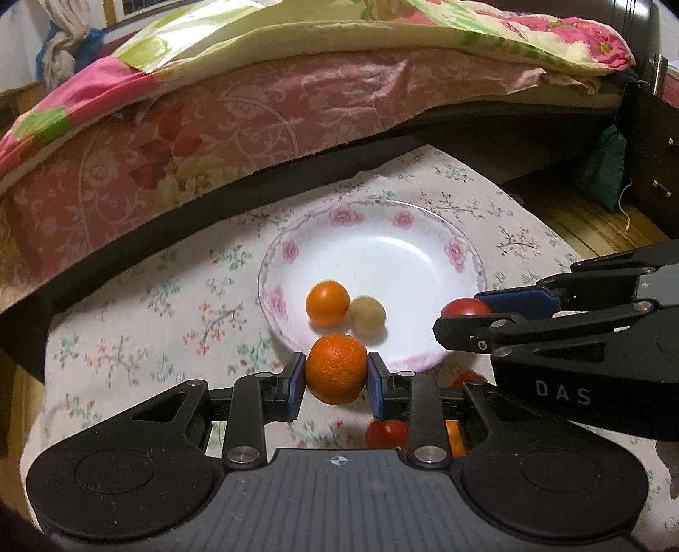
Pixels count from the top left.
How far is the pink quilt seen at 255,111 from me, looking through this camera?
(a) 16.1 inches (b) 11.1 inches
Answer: b
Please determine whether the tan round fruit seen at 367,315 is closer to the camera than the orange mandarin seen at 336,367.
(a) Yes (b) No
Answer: b
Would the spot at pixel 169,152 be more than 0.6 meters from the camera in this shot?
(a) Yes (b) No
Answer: b
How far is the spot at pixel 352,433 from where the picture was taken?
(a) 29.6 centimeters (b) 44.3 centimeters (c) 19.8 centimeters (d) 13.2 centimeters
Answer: c
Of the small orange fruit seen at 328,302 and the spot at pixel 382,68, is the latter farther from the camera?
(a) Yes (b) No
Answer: a
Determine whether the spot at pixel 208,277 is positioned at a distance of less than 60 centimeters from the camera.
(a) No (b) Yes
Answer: b
